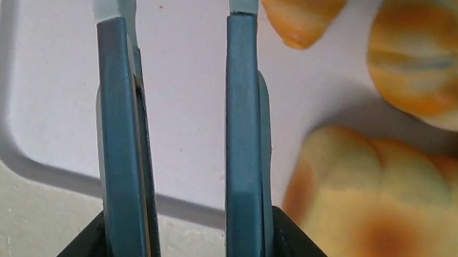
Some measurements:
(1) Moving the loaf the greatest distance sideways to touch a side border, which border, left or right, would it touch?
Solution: left
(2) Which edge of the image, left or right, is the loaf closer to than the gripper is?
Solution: right
